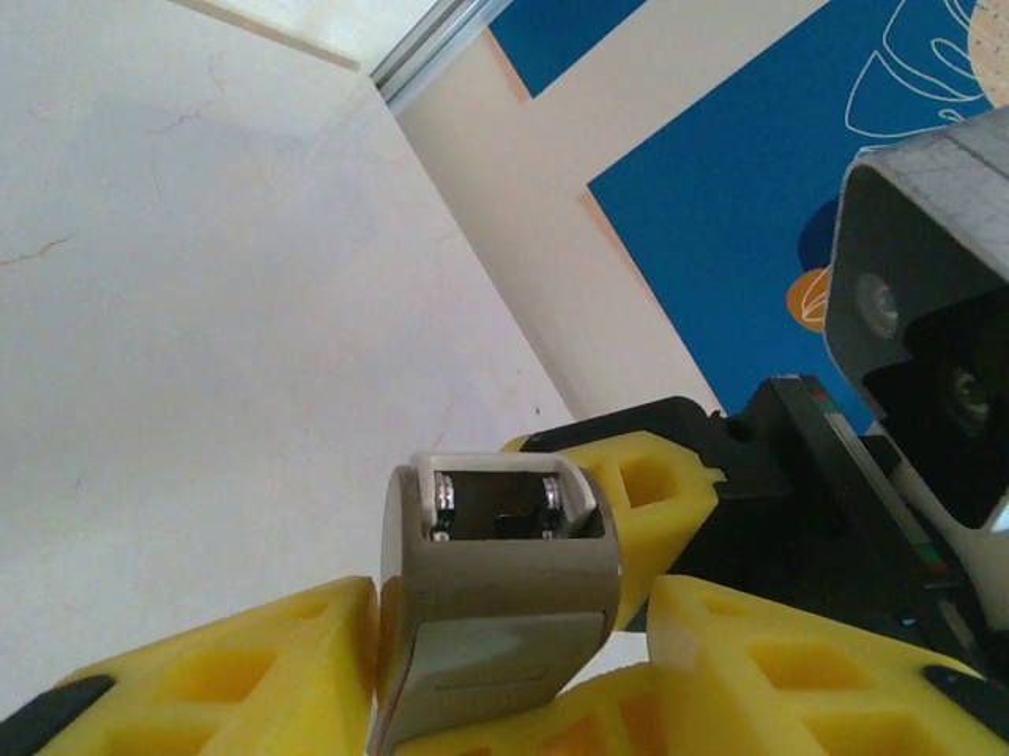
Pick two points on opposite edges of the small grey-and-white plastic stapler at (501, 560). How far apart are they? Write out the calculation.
Real span ≈ 4.1 cm
Endpoints: (491, 719), (509, 453)
Span in the image = √((509 - 491)² + (719 - 453)²) = 267 px
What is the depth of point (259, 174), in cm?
45.1
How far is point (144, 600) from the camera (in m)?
0.251
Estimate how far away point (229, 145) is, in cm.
44.0
